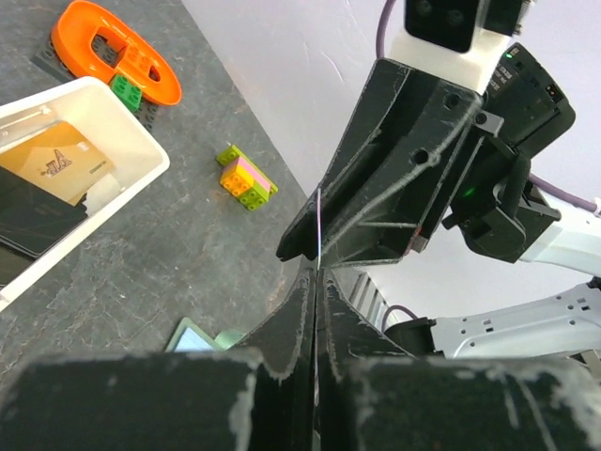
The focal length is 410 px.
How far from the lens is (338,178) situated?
0.201m

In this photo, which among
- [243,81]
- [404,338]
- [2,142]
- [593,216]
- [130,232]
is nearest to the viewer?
[2,142]

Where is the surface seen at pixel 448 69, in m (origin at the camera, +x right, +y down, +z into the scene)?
(0.078, -0.082, 0.210)

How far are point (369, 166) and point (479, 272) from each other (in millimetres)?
637

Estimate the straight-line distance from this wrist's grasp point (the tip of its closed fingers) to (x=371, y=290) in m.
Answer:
0.683

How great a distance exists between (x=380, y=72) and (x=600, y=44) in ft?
1.793

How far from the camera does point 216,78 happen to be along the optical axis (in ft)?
2.292

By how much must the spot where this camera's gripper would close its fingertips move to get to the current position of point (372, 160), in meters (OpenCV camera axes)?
(0.032, -0.053, 0.062)

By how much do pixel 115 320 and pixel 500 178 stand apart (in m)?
0.324

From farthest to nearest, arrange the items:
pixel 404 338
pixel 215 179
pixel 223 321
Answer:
pixel 215 179 > pixel 404 338 > pixel 223 321

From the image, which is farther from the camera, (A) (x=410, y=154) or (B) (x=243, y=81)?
(B) (x=243, y=81)

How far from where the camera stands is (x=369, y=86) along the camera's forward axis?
218mm

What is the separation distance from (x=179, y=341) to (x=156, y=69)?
0.333m

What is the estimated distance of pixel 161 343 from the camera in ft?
1.187

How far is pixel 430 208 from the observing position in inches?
9.27

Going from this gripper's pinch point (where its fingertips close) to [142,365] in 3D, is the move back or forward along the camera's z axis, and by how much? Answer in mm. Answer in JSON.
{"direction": "back", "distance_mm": 115}

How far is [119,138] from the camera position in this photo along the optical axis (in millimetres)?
381

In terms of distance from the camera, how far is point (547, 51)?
58.1cm

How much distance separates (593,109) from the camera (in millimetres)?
586

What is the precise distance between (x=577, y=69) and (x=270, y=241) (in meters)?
0.520

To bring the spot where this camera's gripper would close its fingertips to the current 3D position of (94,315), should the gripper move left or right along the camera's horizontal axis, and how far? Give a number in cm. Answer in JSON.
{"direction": "left", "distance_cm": 16.7}

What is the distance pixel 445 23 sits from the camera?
0.677 feet

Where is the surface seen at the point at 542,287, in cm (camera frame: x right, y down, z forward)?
(44.6, 11.5, 72.2)

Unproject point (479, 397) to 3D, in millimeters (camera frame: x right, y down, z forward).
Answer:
(14, 14, 31)

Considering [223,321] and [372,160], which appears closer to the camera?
[372,160]

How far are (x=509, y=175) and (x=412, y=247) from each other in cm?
11.3

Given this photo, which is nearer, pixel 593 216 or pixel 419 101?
pixel 419 101
